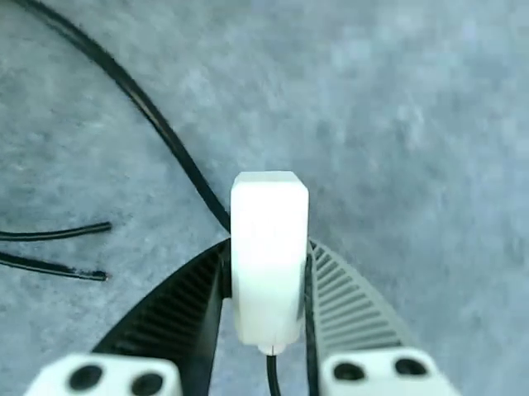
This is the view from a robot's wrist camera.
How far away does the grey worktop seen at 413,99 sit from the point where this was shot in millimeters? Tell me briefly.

Its depth is about 123 millimetres.

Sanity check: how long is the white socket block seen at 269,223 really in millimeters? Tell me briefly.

58 millimetres.

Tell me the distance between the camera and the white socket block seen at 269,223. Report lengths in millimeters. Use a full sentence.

The white socket block seen at 269,223 sits about 102 millimetres away.

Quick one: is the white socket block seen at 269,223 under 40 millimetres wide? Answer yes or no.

yes

